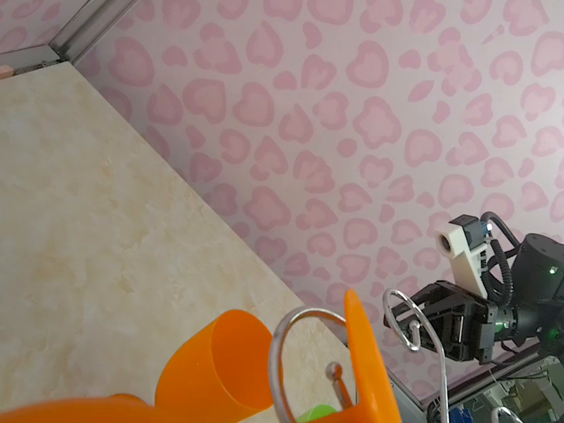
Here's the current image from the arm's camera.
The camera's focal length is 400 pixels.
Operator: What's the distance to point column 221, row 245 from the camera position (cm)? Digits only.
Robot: 72
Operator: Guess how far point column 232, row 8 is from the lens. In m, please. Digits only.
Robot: 0.66
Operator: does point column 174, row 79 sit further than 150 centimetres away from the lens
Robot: Nope
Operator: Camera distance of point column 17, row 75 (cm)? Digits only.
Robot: 61
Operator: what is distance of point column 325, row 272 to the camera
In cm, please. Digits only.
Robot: 85
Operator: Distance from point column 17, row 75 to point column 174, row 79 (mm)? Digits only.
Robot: 199
